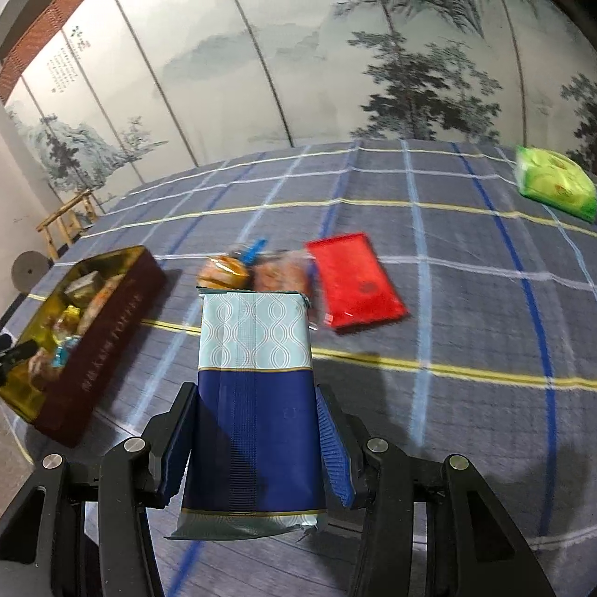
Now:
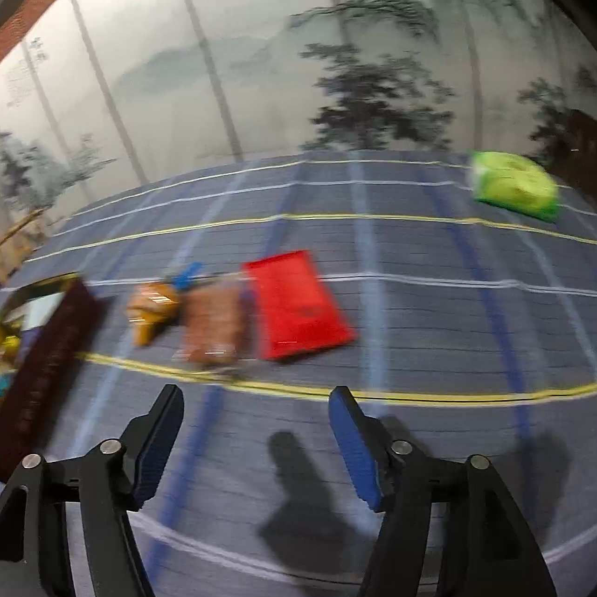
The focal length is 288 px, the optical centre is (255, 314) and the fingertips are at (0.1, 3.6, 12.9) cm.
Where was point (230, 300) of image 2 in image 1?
[298, 274]
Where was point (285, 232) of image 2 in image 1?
[343, 215]
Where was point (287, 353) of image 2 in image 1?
[348, 323]
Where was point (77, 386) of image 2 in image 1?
[143, 350]
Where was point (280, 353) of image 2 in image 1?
[341, 324]
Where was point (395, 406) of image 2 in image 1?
[439, 376]
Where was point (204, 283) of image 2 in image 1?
[270, 259]
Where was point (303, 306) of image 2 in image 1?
[362, 283]
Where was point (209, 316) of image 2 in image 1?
[278, 288]
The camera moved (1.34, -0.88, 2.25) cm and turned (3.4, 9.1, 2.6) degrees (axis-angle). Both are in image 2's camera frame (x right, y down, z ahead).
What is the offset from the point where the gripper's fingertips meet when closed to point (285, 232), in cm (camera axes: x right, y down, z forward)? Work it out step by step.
In image 1: (343, 215)
Lens distortion: small
Corrected for the turn = (343, 215) rotated by (-3.4, -9.1, -2.6) degrees = (290, 234)
Parallax in x = 290 - 285 = 5 px, too small to triangulate
Depth by eye ≈ 30.4 cm
Right of the camera ≈ 3.3 cm
Down from the camera ≈ -9.1 cm
Offset = (right, down, depth) - fingertips = (3.3, -9.1, 30.4) - (0.1, 3.6, 12.9) = (3.2, -12.7, 17.5) cm
Is that point where the fingertips would close? no
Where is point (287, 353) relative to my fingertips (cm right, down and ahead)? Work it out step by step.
In image 1: (348, 323)
Lens distortion: small
Corrected for the turn = (348, 323) rotated by (-3.4, -9.1, -2.6) degrees = (300, 336)
Parallax in y = 336 - 353 = -17 px
Pixels from centre = 336 - 314 = 22 px
Depth = (focal length × move down - pixels from centre × move ahead) / parallax = (288 × (-0.88) - 22 × 2.25) / (-17) = (-253.44 - 49.5) / (-17) = -302.94 / (-17) = 17.8 cm
Right of the camera = (x - centre x) × depth / focal length = (287 - 255) × 17.8 / 288 = 2.0 cm
Down from the camera = (y - centre y) × depth / focal length = (353 - 314) × 17.8 / 288 = 2.4 cm
Offset = (right, down, depth) - fingertips = (2.0, 2.4, 17.8) - (0.1, 3.6, 12.9) = (1.9, -1.2, 4.9) cm
Is that point where the fingertips would close? no
